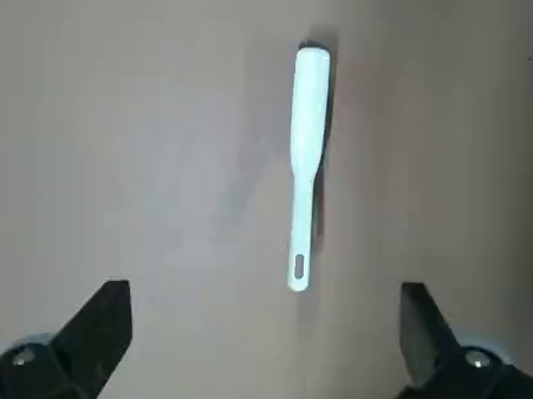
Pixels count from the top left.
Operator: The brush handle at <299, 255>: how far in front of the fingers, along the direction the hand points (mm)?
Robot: 363
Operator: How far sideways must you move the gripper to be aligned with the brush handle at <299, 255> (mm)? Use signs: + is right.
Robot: 10
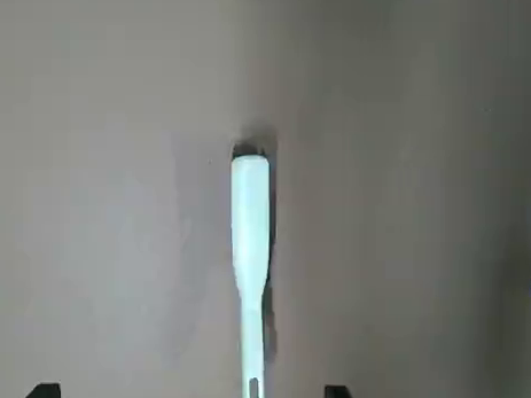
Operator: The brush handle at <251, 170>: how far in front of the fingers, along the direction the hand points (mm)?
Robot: 300
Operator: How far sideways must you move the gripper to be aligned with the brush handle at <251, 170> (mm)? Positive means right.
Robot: 36
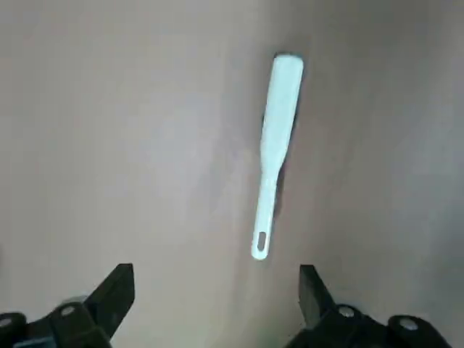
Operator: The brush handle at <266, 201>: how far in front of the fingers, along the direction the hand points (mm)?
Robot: 254
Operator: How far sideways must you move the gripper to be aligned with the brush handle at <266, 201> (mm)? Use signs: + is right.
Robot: 52
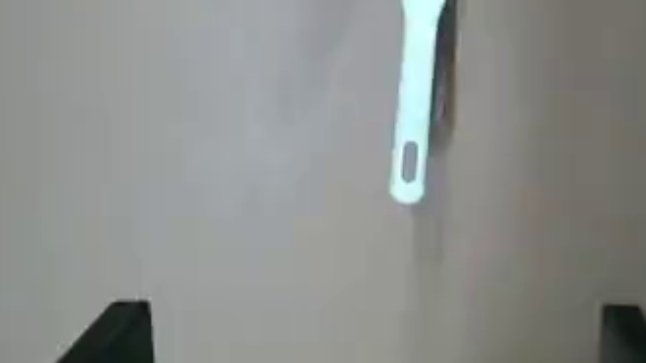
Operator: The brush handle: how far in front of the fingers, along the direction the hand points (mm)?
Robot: 368
